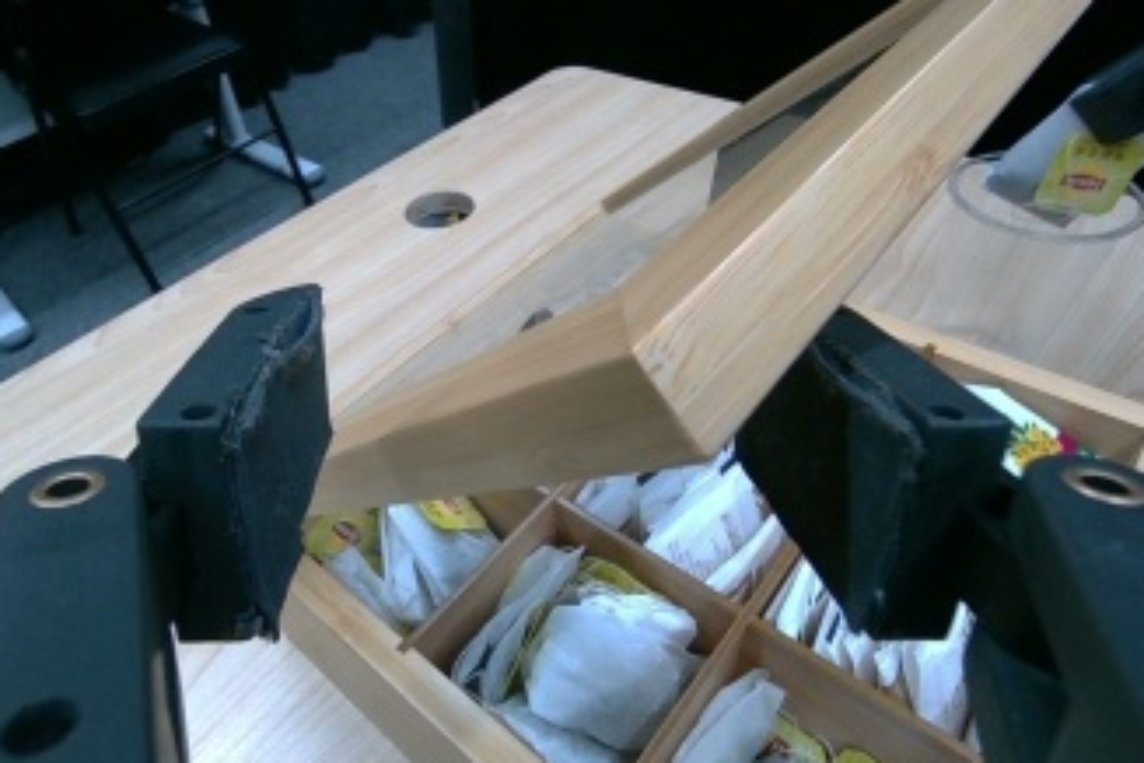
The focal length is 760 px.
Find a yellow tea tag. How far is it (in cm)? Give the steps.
Location: (1093, 169)
Edge pixels: (1086, 213), (1095, 140)
Size in pixels = sqrt((1095 - 1086)^2 + (213 - 140)^2) = 74 px
Real size ≈ 2.9 cm
Distance from the camera = focal length * real size / size in pixels = 760 * 2.9 / 74 = 29.8 cm
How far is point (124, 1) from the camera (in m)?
1.785
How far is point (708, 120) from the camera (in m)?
0.593
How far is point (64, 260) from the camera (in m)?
1.846
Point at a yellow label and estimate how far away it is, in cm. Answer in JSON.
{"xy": [453, 516], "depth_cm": 26.9}
